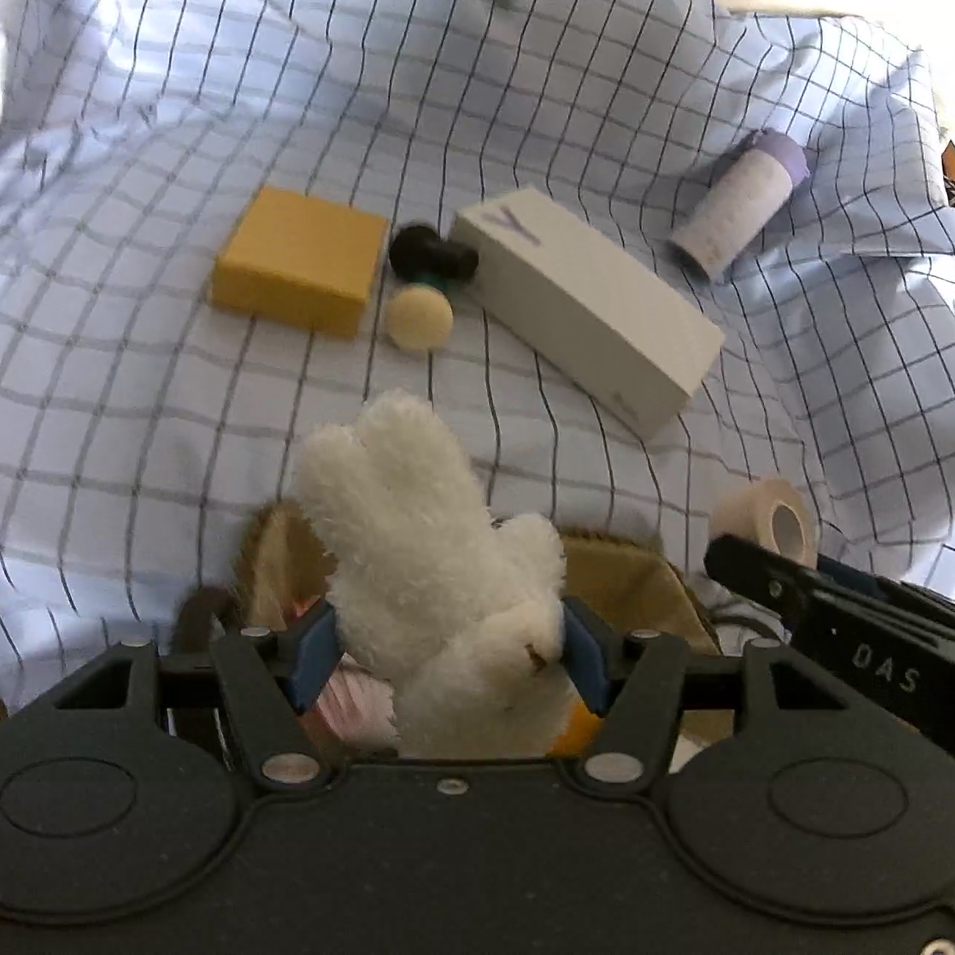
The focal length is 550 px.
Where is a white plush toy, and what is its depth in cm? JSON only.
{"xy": [428, 559], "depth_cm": 13.4}
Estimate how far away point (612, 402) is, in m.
0.33
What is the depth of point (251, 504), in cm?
23.2
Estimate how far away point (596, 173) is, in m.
0.48
